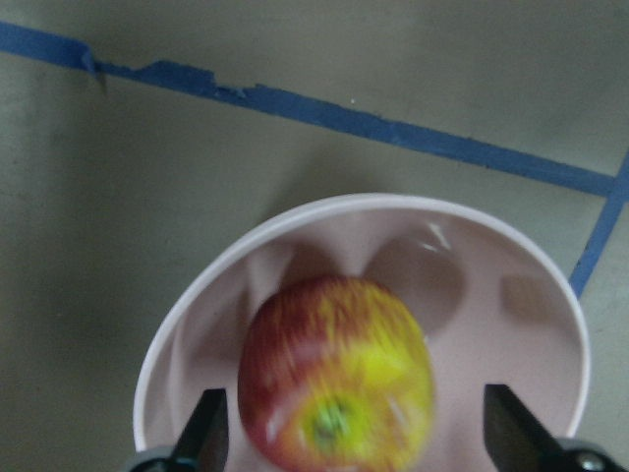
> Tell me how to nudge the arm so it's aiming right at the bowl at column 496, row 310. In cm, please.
right by 6.2, up by 2.5
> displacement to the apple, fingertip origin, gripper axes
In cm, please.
left by 0.6, up by 0.9, back by 1.3
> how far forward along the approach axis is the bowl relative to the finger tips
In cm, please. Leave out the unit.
3.0
